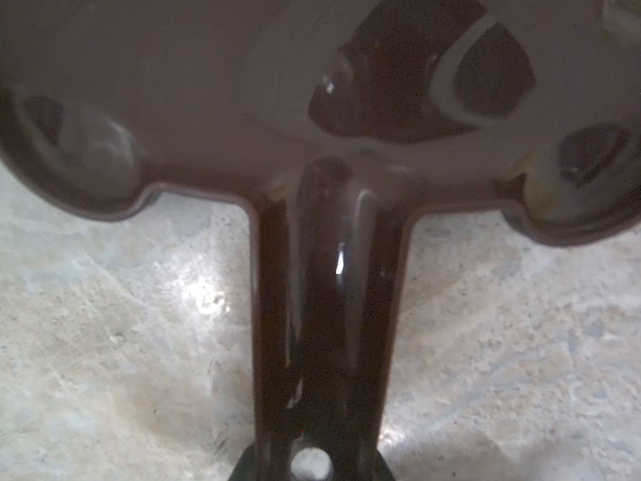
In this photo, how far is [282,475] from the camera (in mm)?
68

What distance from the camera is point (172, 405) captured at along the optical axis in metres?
0.086

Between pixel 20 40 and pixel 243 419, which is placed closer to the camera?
pixel 20 40

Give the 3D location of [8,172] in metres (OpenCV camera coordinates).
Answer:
(-0.073, -0.015, 0.074)

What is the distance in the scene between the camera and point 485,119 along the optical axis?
2.84 inches

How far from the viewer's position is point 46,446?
88 mm

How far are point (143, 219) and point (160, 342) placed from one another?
3.0 centimetres

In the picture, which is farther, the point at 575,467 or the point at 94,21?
the point at 575,467

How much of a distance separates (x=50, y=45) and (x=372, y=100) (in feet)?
0.213

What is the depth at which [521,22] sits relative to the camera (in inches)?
2.73

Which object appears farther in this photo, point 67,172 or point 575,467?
point 575,467

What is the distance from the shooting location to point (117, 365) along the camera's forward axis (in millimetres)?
84

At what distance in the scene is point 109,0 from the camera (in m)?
0.066

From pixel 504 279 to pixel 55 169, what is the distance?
10.6cm

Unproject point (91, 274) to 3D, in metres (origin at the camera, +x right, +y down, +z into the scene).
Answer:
(-0.058, 0.008, 0.079)

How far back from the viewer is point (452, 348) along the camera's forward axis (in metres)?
0.085

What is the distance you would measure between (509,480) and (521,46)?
10.5 centimetres

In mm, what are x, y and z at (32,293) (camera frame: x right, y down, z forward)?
(-75, 13, 80)

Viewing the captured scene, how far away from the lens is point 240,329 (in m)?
0.083

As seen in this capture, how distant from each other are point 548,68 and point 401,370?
0.070 metres

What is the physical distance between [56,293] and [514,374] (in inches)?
4.79
